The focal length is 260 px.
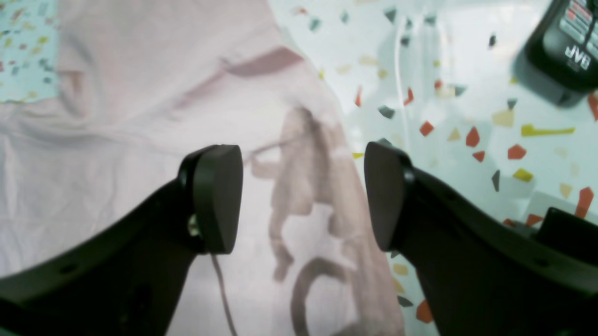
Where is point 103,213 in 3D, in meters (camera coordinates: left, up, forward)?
(0.177, -0.040, 0.229)

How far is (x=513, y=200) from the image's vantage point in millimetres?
163

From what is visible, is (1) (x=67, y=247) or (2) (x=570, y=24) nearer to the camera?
(2) (x=570, y=24)

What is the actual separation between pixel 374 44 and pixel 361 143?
0.250 feet

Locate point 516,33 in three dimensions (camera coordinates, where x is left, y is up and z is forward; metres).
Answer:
(-0.150, 0.094, 0.175)

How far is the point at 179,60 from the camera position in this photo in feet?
0.739

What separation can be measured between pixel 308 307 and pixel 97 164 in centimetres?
22.4

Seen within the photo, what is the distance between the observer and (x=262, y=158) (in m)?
0.206

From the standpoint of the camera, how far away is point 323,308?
0.186 meters

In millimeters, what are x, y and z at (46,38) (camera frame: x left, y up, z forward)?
(255, 131, 252)

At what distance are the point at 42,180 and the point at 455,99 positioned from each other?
0.369 metres

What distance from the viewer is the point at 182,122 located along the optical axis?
22.0 centimetres

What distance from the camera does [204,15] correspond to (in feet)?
0.738

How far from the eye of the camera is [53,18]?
253mm

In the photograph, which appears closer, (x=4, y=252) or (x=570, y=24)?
(x=570, y=24)

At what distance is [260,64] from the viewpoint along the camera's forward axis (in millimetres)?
210

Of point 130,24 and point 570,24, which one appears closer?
point 570,24

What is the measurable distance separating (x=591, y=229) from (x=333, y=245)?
15.0cm

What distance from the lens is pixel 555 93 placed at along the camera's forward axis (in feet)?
0.540

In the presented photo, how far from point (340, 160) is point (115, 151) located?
201 mm

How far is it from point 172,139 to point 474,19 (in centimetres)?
25.2
